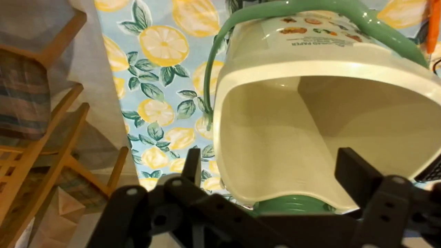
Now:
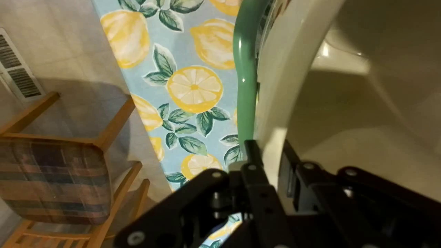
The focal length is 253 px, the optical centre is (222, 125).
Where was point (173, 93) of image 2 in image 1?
[144, 44]
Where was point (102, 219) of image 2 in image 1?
[38, 136]
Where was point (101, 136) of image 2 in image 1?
[45, 52]
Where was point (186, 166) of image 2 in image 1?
[142, 108]
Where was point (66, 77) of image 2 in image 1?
out of view
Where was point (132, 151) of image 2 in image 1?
[73, 71]
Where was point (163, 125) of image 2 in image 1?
[129, 69]
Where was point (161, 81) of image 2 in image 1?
[135, 31]
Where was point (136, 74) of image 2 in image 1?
[112, 19]
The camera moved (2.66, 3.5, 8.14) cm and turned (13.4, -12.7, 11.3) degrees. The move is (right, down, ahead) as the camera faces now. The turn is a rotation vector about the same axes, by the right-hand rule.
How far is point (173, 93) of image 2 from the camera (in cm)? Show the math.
Same point in image 1: (144, 44)
Lens distortion: small
Corrected for the turn = (144, 44) rotated by (-13.4, 12.7, -11.3) degrees = (197, 118)
Disparity in y = 118 - 93 = 25 px
Pixels from centre = 118 - 125 = -7 px
Depth = (focal length * move down - pixels from centre * move ahead) / disparity = (253 * 3.5 - (-7) * 8.14) / 25 = (885.5 - (-56.98)) / 25 = 942.48 / 25 = 37.7 cm
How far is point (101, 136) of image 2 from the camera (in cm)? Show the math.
Same point in image 1: (45, 52)
Lens distortion: small
Corrected for the turn = (45, 52) rotated by (-13.4, 12.7, -11.3) degrees = (117, 143)
Disparity in x = 117 - 101 = 16 px
Pixels from centre = 117 - 222 = -105 px
Depth = (focal length * move right - pixels from centre * move ahead) / disparity = (253 * 2.66 - (-105) * 8.14) / 16 = (672.98 - (-854.7)) / 16 = 1527.68 / 16 = 95.5 cm
